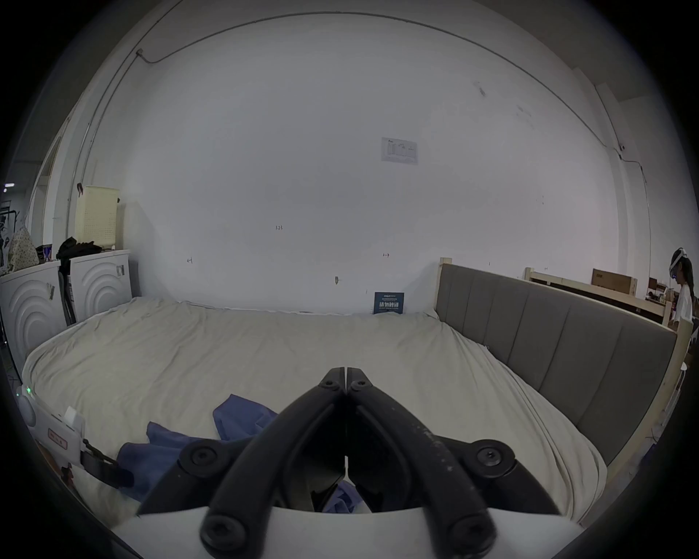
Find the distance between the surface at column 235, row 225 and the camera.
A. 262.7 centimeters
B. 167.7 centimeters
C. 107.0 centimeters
C
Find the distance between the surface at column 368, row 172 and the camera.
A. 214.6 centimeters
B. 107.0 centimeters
B
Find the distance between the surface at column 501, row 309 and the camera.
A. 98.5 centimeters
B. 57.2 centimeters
B
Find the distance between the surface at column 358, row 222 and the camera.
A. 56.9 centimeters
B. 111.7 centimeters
B
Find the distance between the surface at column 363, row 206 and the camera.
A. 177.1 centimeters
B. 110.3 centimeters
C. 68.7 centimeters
B
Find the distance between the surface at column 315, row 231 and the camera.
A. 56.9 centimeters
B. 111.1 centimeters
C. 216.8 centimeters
B
